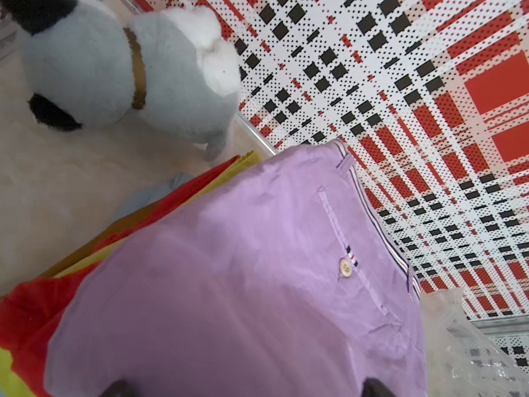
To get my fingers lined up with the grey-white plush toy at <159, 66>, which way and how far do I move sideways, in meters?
0.093m left

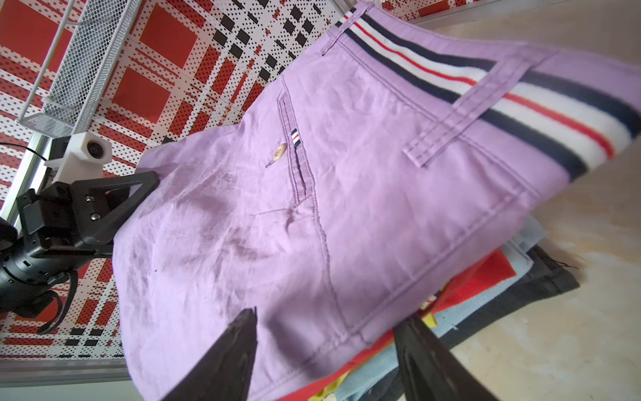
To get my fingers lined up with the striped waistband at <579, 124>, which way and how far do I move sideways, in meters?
0.076m right

